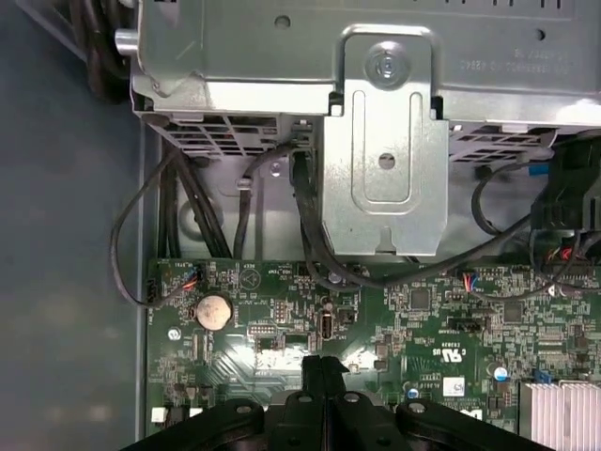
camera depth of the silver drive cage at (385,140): 5.6 inches
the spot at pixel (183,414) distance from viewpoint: 8.2 inches
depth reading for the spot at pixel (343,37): 5.6 inches
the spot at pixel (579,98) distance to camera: 5.8 inches
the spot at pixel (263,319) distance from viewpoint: 8.7 inches
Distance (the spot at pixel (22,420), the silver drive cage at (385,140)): 6.1 inches
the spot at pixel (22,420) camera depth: 4.6 inches
